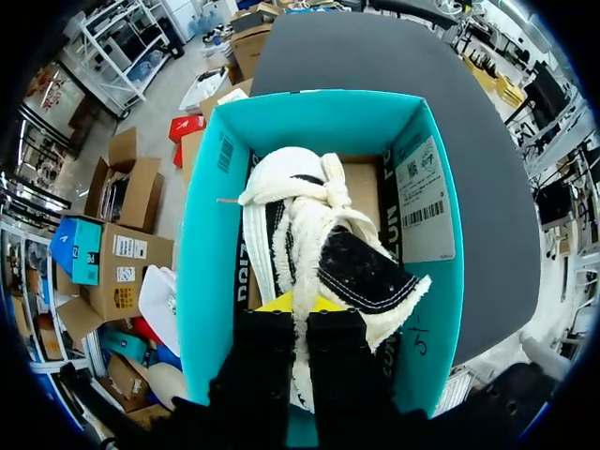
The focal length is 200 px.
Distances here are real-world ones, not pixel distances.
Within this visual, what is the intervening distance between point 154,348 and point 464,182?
56.43 inches

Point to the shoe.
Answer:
(309, 226)

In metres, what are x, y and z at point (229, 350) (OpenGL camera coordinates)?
(-0.082, -0.147, -0.177)

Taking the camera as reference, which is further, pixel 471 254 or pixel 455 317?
pixel 471 254

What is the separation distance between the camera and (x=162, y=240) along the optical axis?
103.3cm

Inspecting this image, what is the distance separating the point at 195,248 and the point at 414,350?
22.3cm

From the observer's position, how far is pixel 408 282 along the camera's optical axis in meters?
0.11

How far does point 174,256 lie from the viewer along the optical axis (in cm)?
111.6

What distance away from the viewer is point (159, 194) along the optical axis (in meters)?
1.21

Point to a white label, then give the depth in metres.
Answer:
[424,197], 0.158 metres

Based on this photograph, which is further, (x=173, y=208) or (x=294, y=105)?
(x=173, y=208)

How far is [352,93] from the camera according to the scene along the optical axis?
0.15 meters

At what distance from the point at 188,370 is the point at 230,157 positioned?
8.54 inches

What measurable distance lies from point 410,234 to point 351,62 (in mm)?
431

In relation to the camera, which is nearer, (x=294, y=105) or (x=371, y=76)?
(x=294, y=105)

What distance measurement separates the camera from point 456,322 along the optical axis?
9.8 cm

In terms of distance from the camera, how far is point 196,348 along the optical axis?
0.422 ft

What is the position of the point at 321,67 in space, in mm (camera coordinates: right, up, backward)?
(44, 350, -357)

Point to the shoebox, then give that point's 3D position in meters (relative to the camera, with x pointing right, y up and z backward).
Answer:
[202, 254], at (-0.087, -0.030, -0.156)

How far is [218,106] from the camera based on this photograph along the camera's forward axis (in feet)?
0.55
